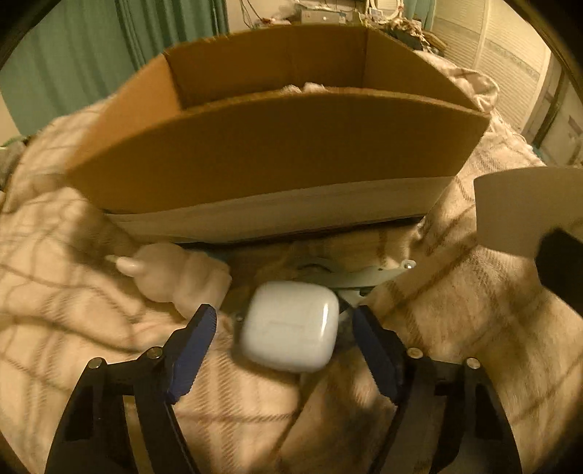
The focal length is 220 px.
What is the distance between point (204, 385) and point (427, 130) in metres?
0.16

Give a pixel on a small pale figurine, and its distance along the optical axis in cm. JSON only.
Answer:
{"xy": [171, 275], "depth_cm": 11.2}

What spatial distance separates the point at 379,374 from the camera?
0.07 meters

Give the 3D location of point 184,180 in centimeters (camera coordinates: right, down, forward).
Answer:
(-4.2, -3.0, 8.6)

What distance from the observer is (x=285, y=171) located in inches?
3.49

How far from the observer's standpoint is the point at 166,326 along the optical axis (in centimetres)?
11.3

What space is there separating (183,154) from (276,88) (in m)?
0.19

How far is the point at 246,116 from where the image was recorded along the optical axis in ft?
0.21

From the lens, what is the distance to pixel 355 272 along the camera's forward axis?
0.14 m

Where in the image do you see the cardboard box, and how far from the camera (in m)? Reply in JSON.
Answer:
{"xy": [277, 150], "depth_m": 0.079}

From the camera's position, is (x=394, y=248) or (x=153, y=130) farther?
(x=394, y=248)

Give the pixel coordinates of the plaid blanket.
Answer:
[73,226]

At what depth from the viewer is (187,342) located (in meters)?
0.08

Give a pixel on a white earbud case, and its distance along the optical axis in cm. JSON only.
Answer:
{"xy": [290, 325], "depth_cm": 10.5}

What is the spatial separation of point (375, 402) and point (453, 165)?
131 millimetres

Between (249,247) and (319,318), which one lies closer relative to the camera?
(319,318)

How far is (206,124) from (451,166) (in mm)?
117

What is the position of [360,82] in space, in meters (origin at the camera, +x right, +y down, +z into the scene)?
(0.088, -0.189, 0.190)

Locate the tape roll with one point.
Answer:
[521, 208]

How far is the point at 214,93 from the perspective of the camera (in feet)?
0.64

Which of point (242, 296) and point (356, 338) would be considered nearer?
point (356, 338)

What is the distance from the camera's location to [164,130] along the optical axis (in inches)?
2.51
